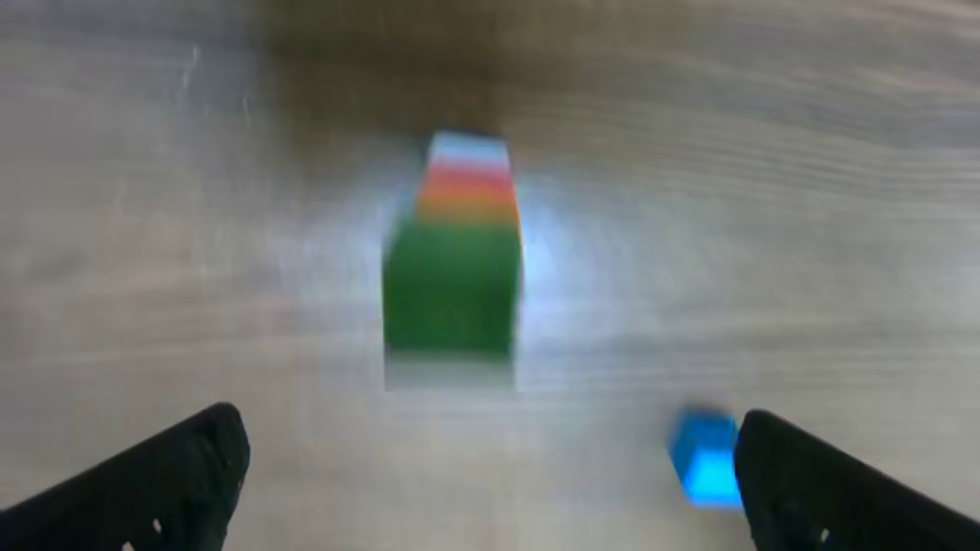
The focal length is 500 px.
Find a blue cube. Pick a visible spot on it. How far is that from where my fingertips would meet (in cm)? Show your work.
Where the fingertips would meet: at (489, 434), depth ≈ 9.9 cm
Blue cube: at (702, 446), depth ≈ 21.8 cm
Forward = object depth − fingertip depth = 21.8 − 9.9 = 11.9 cm
Right of the fingertips ≈ 9.3 cm
Down from the fingertips ≈ 4.2 cm
Straight-line distance = √(forward² + right² + down²) = √(11.9² + 9.3² + 4.2²) = 15.7 cm
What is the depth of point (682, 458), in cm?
23.1
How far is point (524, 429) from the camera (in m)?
0.239
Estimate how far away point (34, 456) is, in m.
0.245
